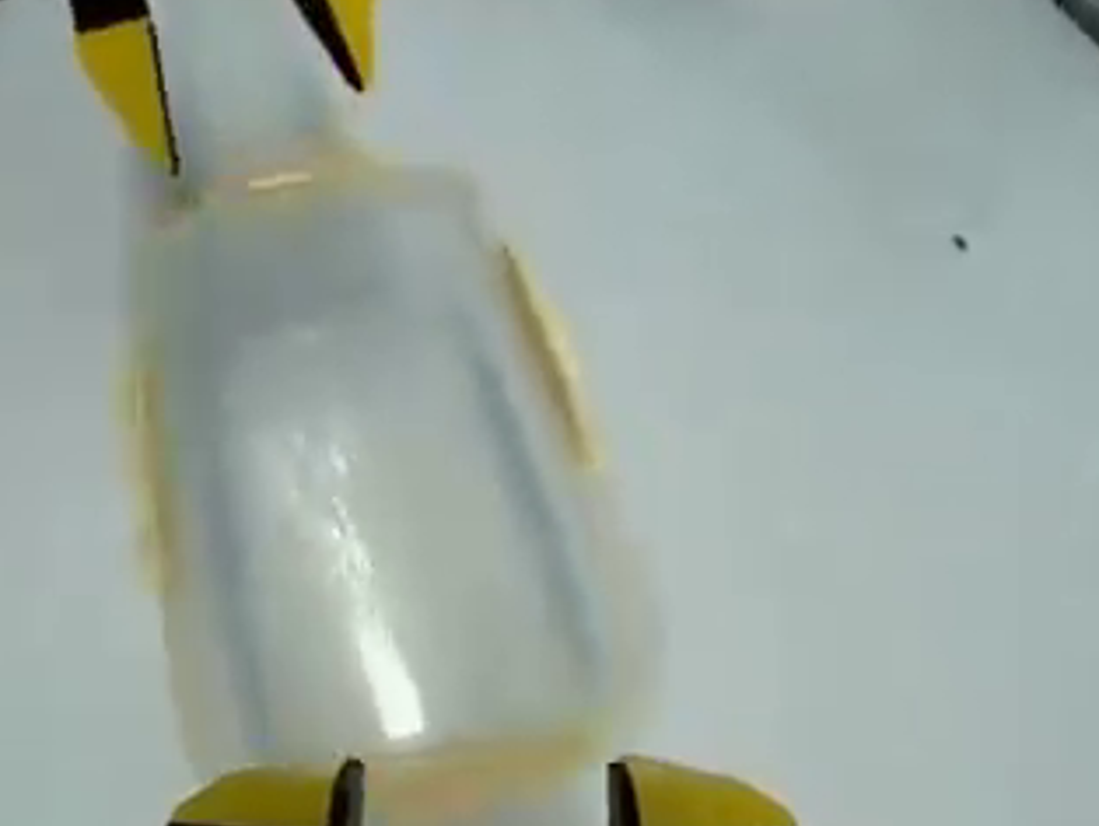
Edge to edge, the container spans 16 cm.
